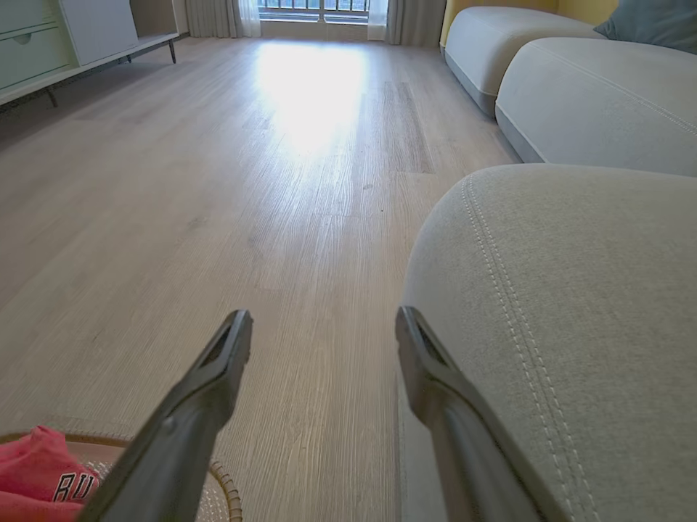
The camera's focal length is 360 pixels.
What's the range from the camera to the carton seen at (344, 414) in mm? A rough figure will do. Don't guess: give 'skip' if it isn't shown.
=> skip
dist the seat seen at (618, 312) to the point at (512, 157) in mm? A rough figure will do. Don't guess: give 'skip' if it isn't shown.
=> Somewhere around 1203 millimeters.
